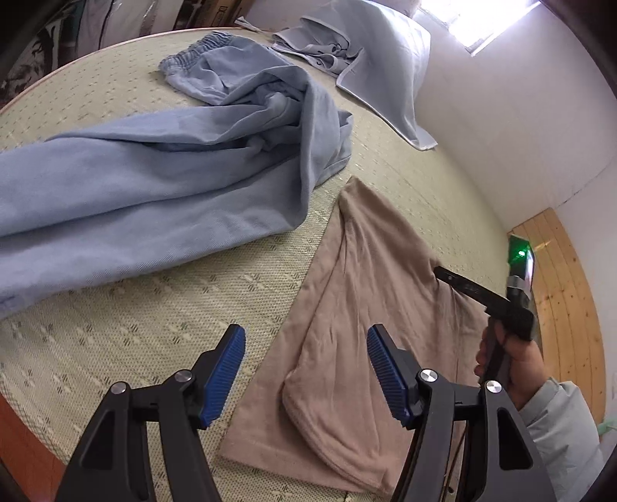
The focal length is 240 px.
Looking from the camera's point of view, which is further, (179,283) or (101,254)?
(179,283)

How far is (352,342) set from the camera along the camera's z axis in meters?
0.212

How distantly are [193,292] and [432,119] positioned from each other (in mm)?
1363

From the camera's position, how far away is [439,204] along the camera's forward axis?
0.513 meters

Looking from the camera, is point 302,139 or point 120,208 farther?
point 302,139

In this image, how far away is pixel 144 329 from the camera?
137mm

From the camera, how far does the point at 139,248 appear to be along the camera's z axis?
140 millimetres

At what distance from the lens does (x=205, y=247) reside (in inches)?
6.45

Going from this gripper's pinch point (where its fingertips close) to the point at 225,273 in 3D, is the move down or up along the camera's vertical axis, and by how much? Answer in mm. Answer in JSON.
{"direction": "up", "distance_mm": 30}

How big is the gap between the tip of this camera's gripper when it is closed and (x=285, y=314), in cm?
7.2

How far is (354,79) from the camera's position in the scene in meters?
0.605

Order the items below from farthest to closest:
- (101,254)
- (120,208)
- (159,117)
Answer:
(159,117) → (120,208) → (101,254)

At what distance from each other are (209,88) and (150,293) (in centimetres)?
30.2

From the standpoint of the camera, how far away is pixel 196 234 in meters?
0.165

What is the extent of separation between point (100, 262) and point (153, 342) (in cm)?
6.8

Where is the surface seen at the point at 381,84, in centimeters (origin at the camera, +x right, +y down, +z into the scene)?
(27.1, -64.9, 62.0)

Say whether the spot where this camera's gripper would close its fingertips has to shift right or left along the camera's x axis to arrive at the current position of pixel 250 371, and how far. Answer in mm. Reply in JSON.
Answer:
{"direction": "left", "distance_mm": 41}

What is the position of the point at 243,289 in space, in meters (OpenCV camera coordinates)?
(-0.050, 0.018, 0.189)

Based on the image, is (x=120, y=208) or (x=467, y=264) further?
(x=467, y=264)

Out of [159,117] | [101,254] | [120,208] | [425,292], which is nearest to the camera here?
[101,254]

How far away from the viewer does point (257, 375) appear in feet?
0.539

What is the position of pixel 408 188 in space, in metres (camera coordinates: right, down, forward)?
(0.216, -0.164, 0.439)

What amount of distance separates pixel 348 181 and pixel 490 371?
0.333 m

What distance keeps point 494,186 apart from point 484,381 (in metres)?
1.412

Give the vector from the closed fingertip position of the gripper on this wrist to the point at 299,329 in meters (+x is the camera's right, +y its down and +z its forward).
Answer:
(-0.004, 0.017, 0.066)

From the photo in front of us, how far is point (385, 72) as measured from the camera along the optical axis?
1.941 feet

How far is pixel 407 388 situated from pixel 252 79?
32.3 centimetres
